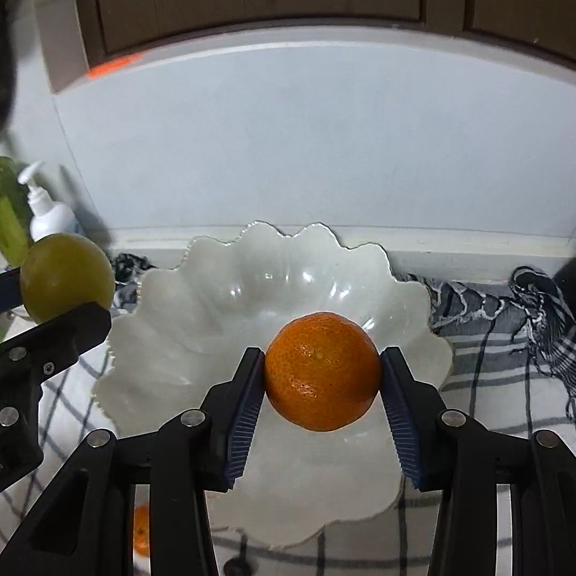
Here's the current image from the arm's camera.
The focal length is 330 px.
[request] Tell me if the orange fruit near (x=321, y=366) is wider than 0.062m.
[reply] No.
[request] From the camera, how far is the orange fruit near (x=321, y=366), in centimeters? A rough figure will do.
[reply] Close to 10cm.
